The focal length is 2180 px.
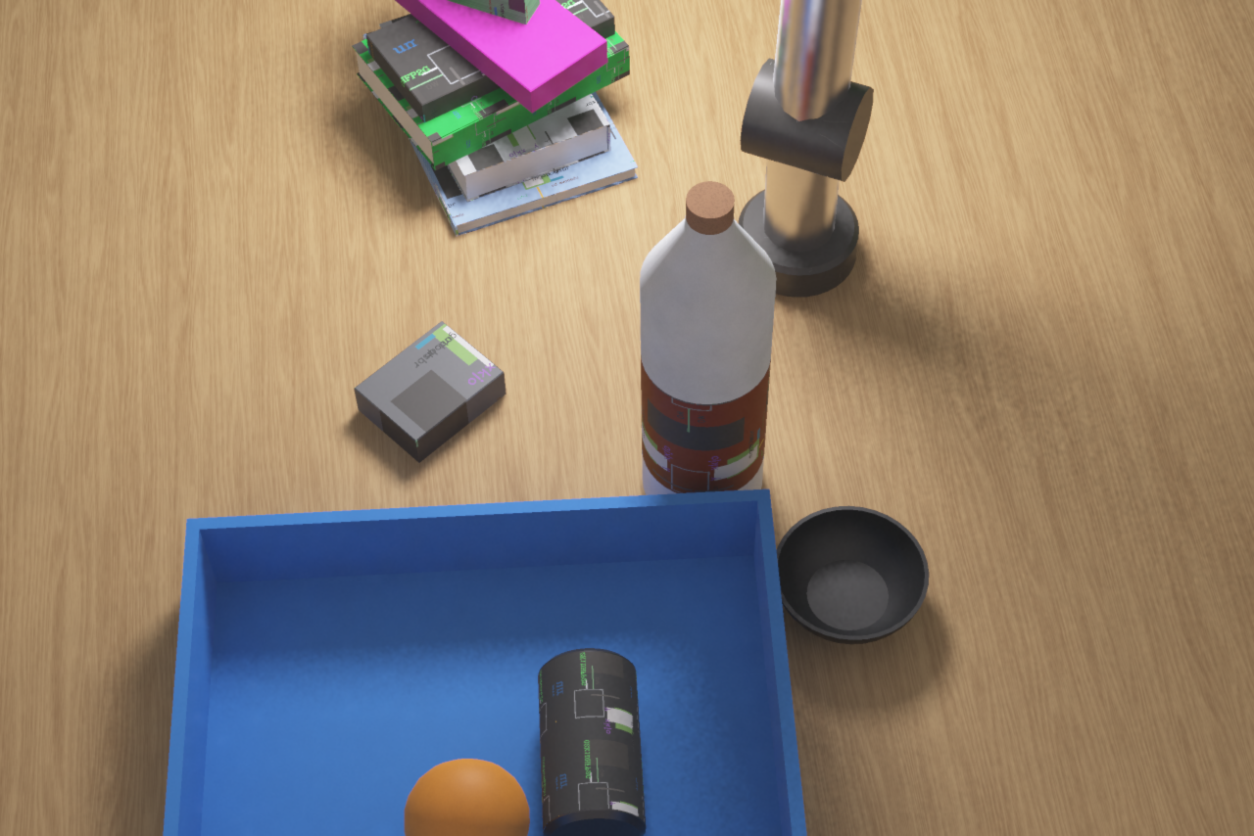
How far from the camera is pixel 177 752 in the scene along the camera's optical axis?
1.39 metres

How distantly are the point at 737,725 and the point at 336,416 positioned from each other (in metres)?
0.39

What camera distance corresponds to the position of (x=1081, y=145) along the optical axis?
177.6cm

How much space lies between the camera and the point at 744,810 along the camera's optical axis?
144.1 cm

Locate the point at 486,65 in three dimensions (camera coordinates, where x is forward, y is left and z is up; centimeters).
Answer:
(168.0, 10.8, 27.2)

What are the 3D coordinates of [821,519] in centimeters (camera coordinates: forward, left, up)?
(153.8, -13.7, -7.2)

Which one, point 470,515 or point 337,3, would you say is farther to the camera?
point 337,3

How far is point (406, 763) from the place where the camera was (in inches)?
57.61

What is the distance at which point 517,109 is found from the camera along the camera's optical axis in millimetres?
1713

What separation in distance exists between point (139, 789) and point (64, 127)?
2.011ft

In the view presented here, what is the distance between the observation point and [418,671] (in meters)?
1.50

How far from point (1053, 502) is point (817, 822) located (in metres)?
0.31

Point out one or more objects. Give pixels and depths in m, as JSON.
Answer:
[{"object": "bowl", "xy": [851, 575], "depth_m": 1.541}, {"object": "can", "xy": [590, 745], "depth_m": 1.396}]

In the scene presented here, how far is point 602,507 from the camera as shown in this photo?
58.75 inches

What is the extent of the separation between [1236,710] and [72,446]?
0.85 meters

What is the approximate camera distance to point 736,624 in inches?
59.89

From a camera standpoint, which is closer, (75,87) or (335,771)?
(335,771)

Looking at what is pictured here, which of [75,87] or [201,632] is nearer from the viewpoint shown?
[201,632]
